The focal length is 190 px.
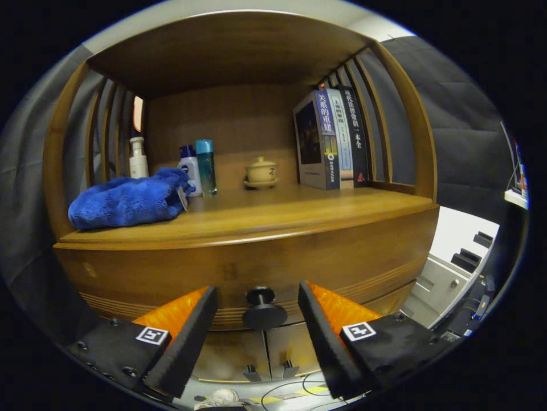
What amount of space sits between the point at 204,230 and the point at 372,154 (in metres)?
0.371

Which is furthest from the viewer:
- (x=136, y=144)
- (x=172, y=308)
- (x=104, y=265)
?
(x=136, y=144)

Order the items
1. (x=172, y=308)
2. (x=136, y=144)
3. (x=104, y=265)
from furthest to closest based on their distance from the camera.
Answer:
(x=136, y=144) → (x=104, y=265) → (x=172, y=308)

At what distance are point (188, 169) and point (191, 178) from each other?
0.026 metres

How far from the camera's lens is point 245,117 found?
1.599ft

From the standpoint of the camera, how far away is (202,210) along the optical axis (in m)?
0.252

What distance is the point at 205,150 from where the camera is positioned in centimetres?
39.1

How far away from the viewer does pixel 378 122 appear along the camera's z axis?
299mm

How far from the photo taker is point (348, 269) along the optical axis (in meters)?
0.179

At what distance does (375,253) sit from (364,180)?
241 mm

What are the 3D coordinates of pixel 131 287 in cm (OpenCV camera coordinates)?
(-15.0, 10.1, 13.8)

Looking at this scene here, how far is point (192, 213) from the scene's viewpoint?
9.29 inches

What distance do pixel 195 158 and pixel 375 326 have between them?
46.3cm

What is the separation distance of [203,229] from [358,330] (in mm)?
155

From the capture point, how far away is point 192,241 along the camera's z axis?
0.146 m

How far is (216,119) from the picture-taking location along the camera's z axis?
472mm

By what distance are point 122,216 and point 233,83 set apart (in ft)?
1.729

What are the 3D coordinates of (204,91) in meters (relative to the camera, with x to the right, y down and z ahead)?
(-0.199, -0.410, 0.445)

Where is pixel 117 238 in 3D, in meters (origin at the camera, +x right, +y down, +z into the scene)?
(-0.158, 0.037, 0.139)

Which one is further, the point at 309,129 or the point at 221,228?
the point at 309,129

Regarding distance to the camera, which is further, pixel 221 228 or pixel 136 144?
pixel 136 144

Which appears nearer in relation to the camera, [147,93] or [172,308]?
[172,308]

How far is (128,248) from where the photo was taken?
0.440ft
